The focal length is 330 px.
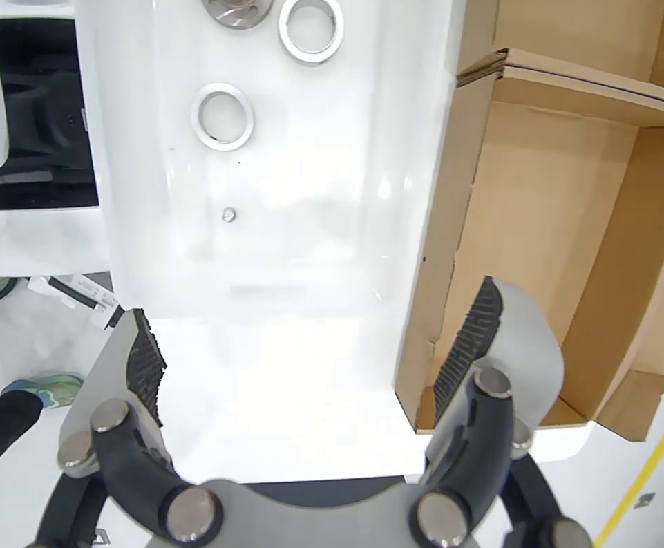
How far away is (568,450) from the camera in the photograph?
1.532ft

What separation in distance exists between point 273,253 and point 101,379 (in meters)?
0.23

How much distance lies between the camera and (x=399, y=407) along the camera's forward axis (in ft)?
1.29

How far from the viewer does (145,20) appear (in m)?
0.24

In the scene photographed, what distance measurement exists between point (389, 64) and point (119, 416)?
0.991 ft

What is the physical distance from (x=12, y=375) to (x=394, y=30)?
55.16 inches

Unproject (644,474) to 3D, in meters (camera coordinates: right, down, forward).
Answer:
(1.679, 1.068, 1.642)

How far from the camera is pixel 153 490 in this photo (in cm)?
6.1

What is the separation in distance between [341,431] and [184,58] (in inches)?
15.98

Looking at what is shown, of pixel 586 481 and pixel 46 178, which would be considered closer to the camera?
pixel 46 178

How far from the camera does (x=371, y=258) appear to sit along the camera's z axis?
1.077ft

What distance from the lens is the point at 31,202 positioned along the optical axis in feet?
1.88

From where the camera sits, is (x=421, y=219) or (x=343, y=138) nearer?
(x=343, y=138)

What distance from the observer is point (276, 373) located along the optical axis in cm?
35.8

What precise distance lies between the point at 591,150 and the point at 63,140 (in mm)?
826

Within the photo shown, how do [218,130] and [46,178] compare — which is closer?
[218,130]

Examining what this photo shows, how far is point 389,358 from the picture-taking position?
36.9 cm

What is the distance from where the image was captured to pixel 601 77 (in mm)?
238

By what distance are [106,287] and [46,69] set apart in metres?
0.55

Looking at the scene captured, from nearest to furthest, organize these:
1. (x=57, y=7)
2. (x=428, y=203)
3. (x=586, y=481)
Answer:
(x=428, y=203)
(x=57, y=7)
(x=586, y=481)

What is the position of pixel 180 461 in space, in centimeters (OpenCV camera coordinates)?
(-18.8, 23.0, 38.3)

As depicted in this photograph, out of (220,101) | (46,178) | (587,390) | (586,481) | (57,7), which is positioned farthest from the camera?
(586,481)

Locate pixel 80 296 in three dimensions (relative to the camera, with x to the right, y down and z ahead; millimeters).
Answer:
(-709, 66, 887)
